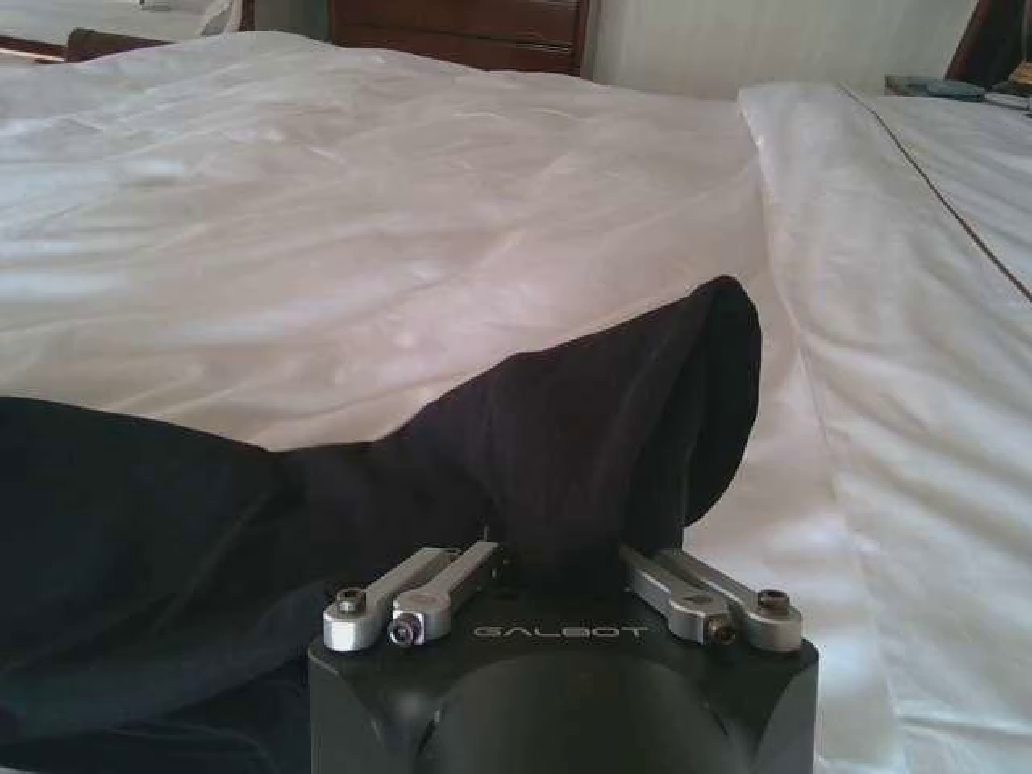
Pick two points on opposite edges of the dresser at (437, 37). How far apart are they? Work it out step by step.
Actual size ≈ 114.6 cm
Opposite edges: (331, 37), (586, 37)
Apparent size = 586 - 331 = 255 px
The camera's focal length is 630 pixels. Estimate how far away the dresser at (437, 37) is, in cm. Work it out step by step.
Depth = focal length × actual size / apparent size = 630 × 114.6 / 255 = 283.1 cm
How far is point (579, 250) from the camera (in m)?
0.595
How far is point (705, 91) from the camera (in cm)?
303.7
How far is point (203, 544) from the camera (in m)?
0.282
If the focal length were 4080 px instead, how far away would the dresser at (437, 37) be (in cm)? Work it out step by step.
Depth = focal length × actual size / apparent size = 4080 × 114.6 / 255 = 1833.6 cm
